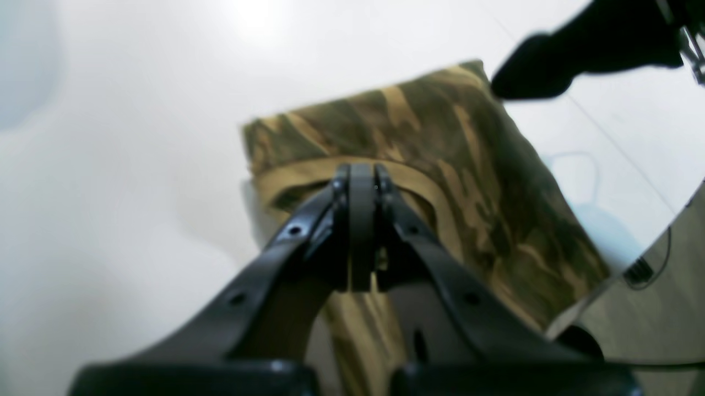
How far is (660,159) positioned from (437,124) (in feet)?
0.839

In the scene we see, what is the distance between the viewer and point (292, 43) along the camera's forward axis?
25.9cm

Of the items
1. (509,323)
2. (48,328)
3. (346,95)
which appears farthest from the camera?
(346,95)

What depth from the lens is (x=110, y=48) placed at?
0.752 ft

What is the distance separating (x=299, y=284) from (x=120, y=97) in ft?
0.768

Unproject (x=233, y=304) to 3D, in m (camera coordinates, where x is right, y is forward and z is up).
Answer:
(-0.026, 0.061, -0.021)

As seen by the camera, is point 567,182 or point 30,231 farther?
point 567,182

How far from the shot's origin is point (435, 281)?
0.067 metres

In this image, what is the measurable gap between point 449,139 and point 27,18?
349mm

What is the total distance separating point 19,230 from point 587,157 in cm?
45.1

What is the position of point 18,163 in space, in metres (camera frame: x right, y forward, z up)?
(-0.224, 0.192, 0.025)

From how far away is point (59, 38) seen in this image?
22.5cm

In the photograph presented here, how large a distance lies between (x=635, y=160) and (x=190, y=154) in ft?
1.346

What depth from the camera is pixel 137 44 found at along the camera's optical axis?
234 millimetres

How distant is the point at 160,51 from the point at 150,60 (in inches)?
0.42

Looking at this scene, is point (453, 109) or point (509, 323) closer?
point (509, 323)

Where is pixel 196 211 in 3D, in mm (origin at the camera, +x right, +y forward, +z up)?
(-109, 201, -7)

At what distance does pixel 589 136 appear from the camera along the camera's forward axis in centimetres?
29.8

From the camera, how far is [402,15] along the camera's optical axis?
0.291 m

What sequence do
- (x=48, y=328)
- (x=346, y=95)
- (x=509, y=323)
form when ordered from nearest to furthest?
(x=509, y=323) → (x=48, y=328) → (x=346, y=95)

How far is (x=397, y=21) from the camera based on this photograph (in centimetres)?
28.7

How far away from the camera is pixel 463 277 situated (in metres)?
0.068

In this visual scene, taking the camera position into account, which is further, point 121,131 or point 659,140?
point 659,140
